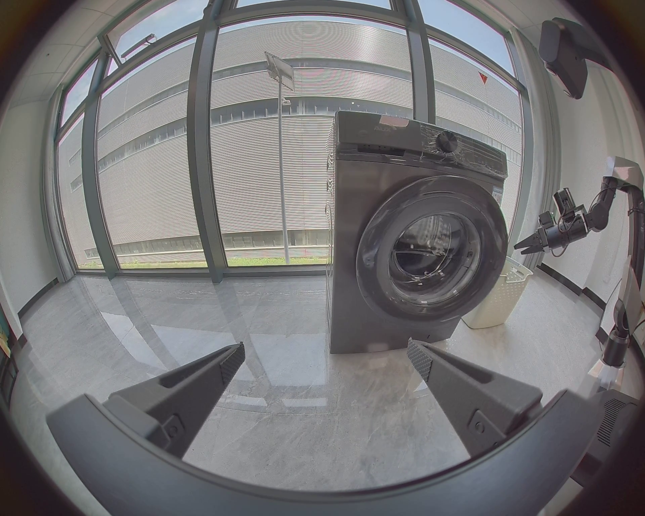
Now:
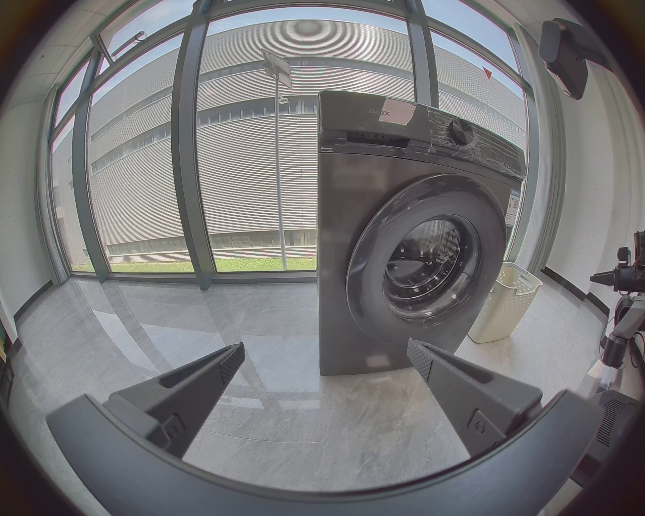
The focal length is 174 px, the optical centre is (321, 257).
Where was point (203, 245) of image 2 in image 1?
[216, 241]
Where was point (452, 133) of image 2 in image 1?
[439, 143]
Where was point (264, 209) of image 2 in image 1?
[270, 209]
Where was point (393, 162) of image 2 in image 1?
[392, 168]
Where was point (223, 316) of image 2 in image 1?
[237, 306]
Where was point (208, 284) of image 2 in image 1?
[220, 278]
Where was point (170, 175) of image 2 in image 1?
[184, 174]
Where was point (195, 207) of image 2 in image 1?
[208, 204]
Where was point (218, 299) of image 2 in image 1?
[230, 292]
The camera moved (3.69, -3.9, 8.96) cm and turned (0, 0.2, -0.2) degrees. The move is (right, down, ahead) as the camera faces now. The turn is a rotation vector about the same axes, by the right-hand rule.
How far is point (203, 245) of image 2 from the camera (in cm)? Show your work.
Same point in image 1: (216, 241)
Lens distortion: too large to triangulate
Estimated depth ≈ 105.0 cm
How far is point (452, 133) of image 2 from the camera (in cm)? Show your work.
Same point in image 1: (439, 143)
Lens distortion: too large to triangulate
Estimated depth ≈ 25.3 cm
